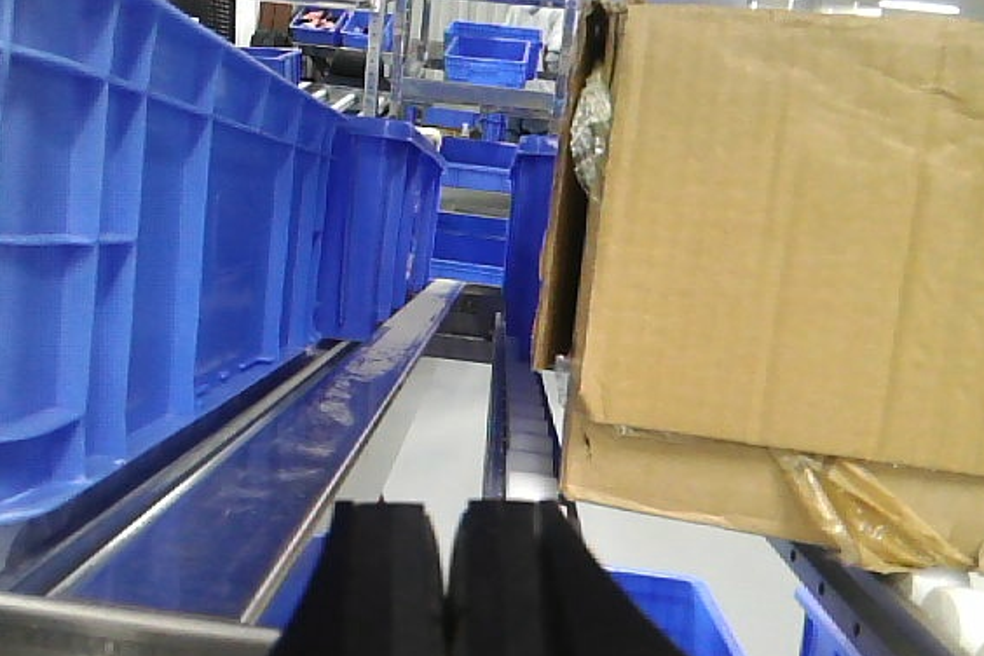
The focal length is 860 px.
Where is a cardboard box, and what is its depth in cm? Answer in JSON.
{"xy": [794, 236], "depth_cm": 31.5}
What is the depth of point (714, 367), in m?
0.33
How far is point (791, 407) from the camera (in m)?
0.32
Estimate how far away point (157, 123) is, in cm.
31.6
